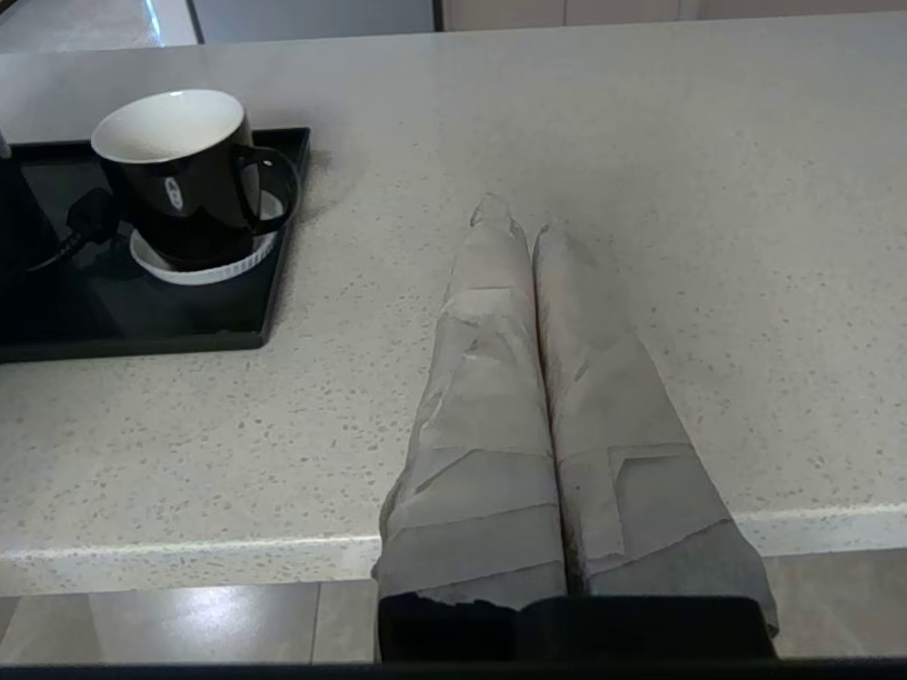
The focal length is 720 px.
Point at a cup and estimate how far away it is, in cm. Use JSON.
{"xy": [185, 163], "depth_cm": 39.9}
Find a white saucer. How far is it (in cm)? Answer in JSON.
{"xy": [210, 275], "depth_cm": 44.3}
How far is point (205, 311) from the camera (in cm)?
42.6
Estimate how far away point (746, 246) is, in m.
0.461
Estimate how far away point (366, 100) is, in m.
0.606
